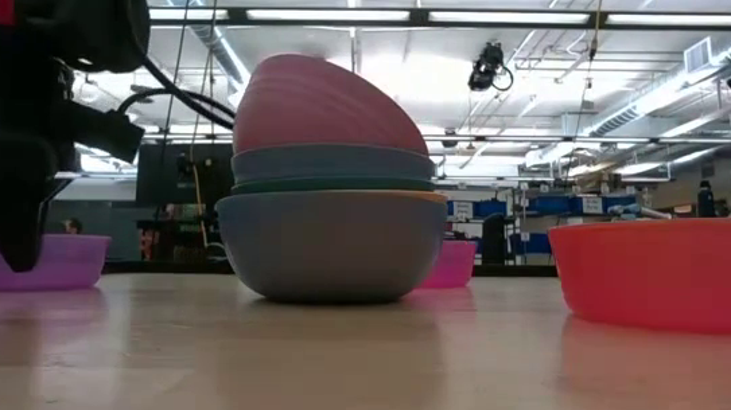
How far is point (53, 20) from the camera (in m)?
0.278
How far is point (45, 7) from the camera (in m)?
0.276
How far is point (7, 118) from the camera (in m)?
0.306
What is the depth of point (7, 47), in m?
0.303
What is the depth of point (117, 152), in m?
0.343
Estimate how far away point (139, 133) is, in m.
0.352
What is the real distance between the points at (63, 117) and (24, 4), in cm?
7.7
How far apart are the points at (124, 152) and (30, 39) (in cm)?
9.6
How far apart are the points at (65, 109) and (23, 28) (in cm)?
5.8
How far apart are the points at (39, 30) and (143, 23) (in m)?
0.062
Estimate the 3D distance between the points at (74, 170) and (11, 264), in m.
0.107
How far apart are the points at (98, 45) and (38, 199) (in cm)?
12.2
